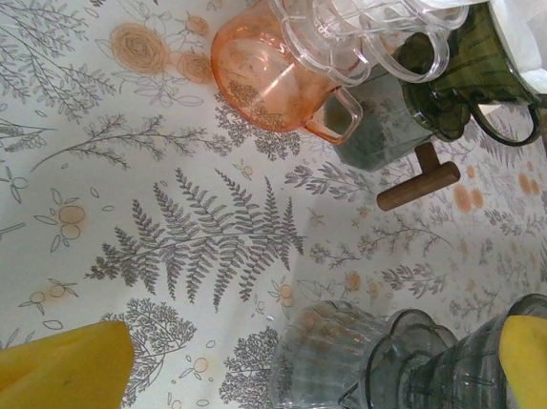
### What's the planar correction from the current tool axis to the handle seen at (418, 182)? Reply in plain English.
To line the gripper up with the handle seen at (418, 182) in its own frame, it should move 9.4 centimetres right and 5.7 centimetres down.

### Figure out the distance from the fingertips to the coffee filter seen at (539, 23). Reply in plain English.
Right now, the coffee filter seen at (539, 23) is 30.6 centimetres from the gripper tips.

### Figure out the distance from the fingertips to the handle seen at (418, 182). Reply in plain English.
Right now, the handle seen at (418, 182) is 25.5 centimetres from the gripper tips.

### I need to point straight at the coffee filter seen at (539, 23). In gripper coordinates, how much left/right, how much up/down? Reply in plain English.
The in-plane displacement from the gripper axis to the coffee filter seen at (539, 23) amounts to 17.3 centimetres right and 7.1 centimetres up.

